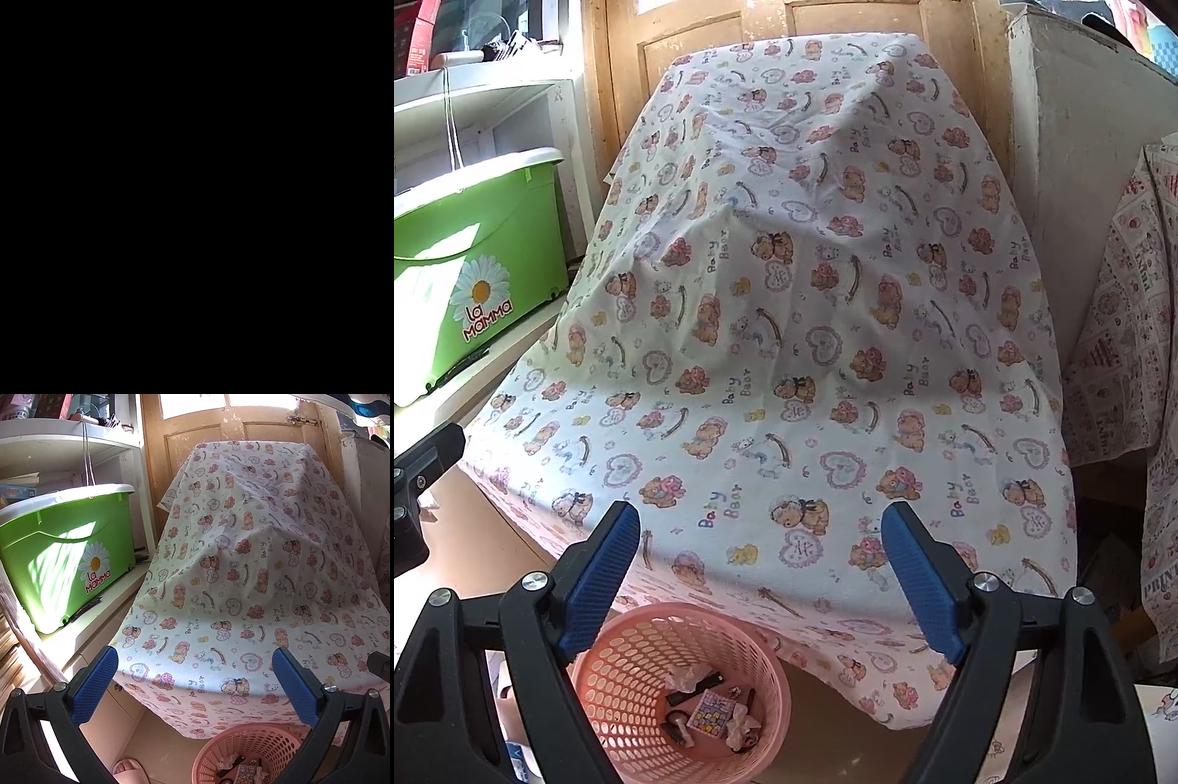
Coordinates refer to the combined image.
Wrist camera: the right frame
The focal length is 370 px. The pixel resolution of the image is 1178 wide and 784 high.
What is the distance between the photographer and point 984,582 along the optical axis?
69 mm

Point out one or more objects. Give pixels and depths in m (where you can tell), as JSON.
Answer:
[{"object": "small patterned box", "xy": [711, 713], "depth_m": 0.383}, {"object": "pink mesh basket", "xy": [635, 676]}, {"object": "bear-print cloth", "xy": [810, 339], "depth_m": 0.337}]

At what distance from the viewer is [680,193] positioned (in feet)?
1.188

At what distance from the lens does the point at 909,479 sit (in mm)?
249

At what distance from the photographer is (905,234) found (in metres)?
0.331

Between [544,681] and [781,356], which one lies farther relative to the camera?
[781,356]

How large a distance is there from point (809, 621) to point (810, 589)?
0.115ft

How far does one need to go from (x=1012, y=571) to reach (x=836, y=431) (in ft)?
0.568

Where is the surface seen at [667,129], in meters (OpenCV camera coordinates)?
(-0.154, -0.365, 0.397)

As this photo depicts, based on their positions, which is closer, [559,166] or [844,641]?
[844,641]

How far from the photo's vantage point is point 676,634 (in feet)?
1.290

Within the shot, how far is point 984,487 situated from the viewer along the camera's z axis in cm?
23.8

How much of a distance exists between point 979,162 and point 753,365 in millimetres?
353

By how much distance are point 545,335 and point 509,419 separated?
0.113 m

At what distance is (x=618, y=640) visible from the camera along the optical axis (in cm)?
34.2

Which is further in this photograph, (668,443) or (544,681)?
(668,443)

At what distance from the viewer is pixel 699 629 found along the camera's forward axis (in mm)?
385

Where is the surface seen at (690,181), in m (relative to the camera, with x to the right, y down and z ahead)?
(-0.105, -0.241, 0.362)
